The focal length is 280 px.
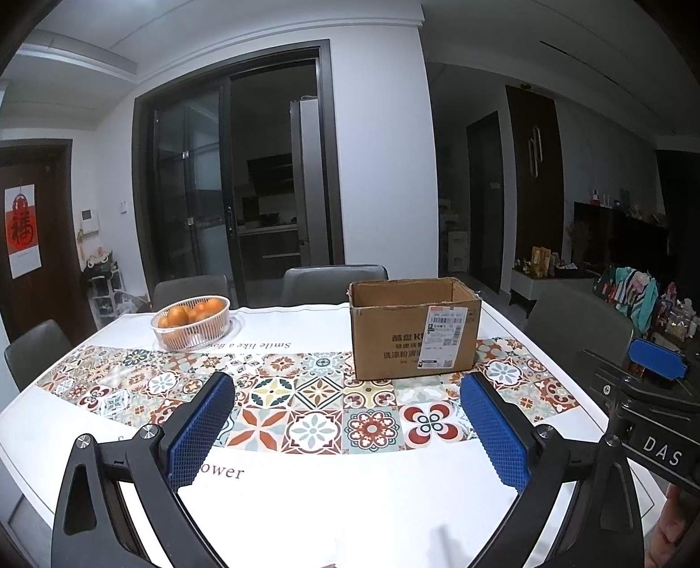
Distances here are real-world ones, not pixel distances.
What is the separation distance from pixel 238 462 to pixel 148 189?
213.5cm

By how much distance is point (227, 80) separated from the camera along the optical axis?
138.1 cm

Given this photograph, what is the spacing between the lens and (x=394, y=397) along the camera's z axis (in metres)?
0.44

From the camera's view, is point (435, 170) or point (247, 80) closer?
point (435, 170)

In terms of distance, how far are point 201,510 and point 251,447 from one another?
0.13 metres

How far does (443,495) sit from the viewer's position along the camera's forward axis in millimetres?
242

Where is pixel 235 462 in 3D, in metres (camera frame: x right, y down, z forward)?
(-0.163, 0.252, 0.305)

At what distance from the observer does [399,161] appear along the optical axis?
1.49 meters

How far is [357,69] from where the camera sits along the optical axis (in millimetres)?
1303

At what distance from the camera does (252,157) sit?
11.005 feet

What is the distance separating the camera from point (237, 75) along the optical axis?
4.526 ft

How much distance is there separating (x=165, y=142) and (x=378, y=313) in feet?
6.91

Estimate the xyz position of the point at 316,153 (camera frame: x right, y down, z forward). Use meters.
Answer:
(-0.212, -0.838, 1.604)

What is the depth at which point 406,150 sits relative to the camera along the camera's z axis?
1.47m

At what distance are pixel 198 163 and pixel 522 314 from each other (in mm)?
3003

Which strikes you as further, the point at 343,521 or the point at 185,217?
the point at 185,217

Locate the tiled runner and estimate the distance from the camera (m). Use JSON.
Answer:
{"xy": [305, 403], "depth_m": 0.435}

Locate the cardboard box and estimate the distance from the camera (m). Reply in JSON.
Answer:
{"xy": [413, 327], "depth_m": 0.451}

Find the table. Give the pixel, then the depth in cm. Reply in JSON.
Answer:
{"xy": [351, 505], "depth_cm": 24.6}

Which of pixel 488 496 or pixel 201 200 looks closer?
pixel 488 496
